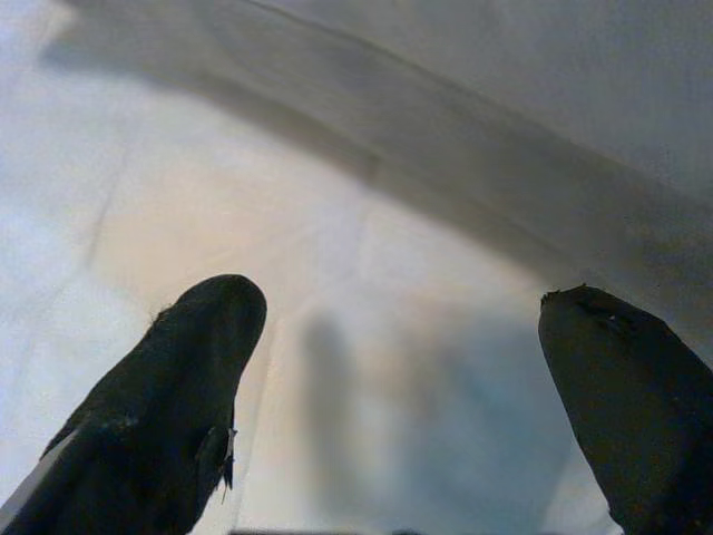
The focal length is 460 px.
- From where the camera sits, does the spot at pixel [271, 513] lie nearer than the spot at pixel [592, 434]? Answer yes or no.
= No
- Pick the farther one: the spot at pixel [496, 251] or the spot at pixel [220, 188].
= spot at pixel [220, 188]
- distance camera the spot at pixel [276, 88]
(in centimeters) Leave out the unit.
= 19.3
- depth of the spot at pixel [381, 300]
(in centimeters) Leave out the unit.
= 16.5
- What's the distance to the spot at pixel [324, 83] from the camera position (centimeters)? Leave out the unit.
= 18.6
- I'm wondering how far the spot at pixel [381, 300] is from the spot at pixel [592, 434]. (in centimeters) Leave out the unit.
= 9.2
